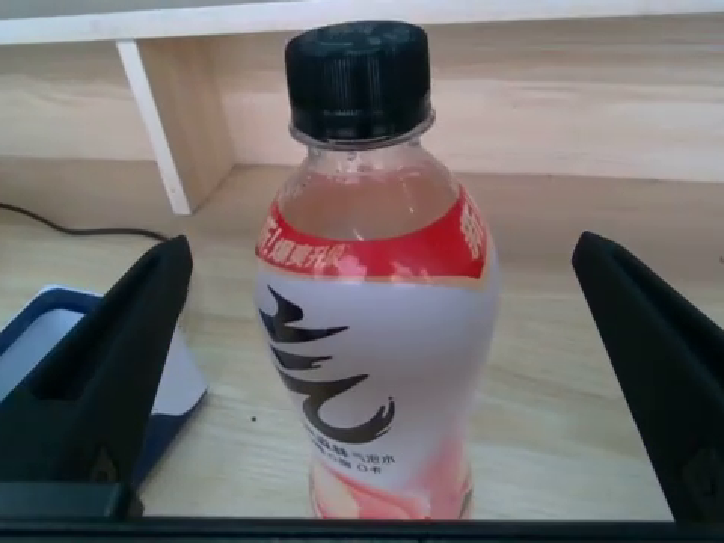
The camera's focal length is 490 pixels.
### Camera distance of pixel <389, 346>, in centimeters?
It's 11.4 centimeters away.

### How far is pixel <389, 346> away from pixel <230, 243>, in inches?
Roughly 11.7 inches in a straight line.

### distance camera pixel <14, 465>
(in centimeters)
About 6.3 centimeters from the camera.

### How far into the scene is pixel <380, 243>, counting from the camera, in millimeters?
Looks like 109 millimeters.

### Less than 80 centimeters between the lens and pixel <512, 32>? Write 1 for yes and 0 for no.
1

